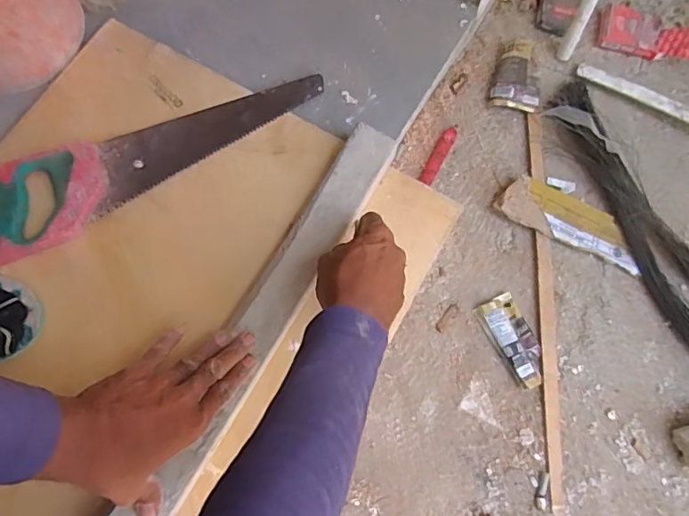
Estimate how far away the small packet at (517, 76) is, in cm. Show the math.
Endpoints: (515, 39), (515, 109)
Real size ≈ 10.2 cm
Size in pixels = 109 − 39 = 70 px
Focal length ≈ 510 px
Distance = focal length × real size / size in pixels = 510 × 10.2 / 70 = 74.3 cm
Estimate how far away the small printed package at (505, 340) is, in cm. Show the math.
Endpoints: (489, 299), (540, 385)
Real size ≈ 12.6 cm
Size in pixels = √((540 − 489)² + (385 − 299)²) = 100 px
Distance = focal length × real size / size in pixels = 510 × 12.6 / 100 = 64.3 cm
